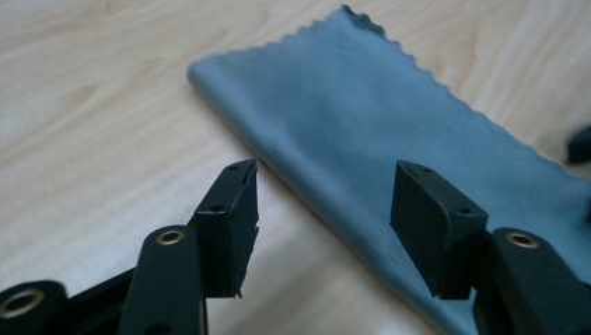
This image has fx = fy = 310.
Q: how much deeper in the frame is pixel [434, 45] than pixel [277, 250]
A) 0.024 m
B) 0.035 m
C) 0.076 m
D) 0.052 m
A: C
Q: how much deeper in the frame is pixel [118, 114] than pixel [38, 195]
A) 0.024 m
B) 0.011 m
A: A
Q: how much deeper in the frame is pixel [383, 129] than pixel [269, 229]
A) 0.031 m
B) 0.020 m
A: A
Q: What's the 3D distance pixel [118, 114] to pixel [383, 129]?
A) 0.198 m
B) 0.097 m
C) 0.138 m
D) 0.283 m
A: C
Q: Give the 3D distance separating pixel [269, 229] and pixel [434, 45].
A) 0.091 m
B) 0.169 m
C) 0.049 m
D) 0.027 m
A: B
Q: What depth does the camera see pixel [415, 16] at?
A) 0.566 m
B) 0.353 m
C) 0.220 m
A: C
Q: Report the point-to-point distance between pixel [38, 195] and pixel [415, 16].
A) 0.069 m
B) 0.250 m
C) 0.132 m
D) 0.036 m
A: B
